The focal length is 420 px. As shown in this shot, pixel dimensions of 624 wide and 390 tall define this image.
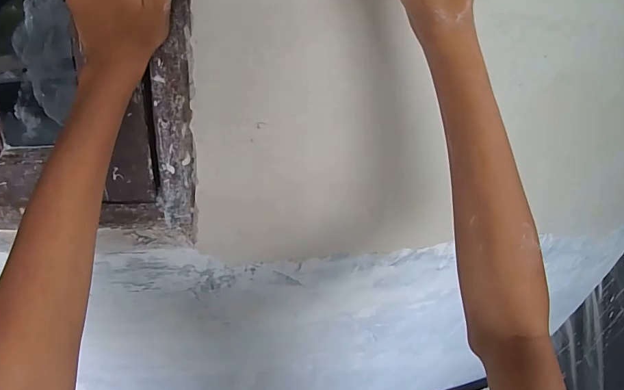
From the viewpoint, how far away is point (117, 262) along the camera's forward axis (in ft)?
1.392

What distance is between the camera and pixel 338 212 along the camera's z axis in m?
0.450

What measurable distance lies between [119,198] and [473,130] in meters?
0.350

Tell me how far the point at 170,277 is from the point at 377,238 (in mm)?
246

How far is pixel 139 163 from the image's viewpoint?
1.283ft

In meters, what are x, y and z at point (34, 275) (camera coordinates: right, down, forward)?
(-0.160, 0.051, 0.204)

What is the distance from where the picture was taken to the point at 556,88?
16.02 inches

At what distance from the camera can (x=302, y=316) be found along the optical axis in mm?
575

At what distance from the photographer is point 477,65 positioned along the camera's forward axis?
0.719ft

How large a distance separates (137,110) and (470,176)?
28.4 cm

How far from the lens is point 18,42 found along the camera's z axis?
287 millimetres

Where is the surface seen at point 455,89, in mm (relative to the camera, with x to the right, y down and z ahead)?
(84, -59, 228)

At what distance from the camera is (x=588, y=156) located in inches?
19.87

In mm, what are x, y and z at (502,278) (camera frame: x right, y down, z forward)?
(130, 57, 260)

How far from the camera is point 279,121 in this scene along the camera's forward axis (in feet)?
1.165
